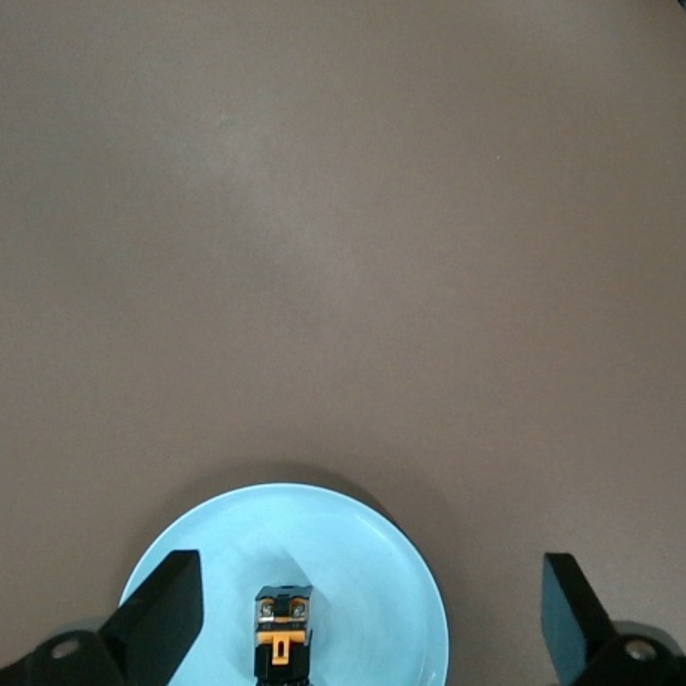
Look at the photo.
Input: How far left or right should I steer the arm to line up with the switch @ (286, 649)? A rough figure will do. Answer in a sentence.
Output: The left-right offset of the switch @ (286, 649) with respect to the end effector is 2 inches left.
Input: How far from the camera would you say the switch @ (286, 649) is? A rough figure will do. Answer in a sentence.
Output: The camera sees the switch @ (286, 649) at a depth of 12 inches.
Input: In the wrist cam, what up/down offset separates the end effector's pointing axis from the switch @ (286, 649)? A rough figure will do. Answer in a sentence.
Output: According to the wrist camera, the switch @ (286, 649) sits relative to the claw's center line at 4 inches down.
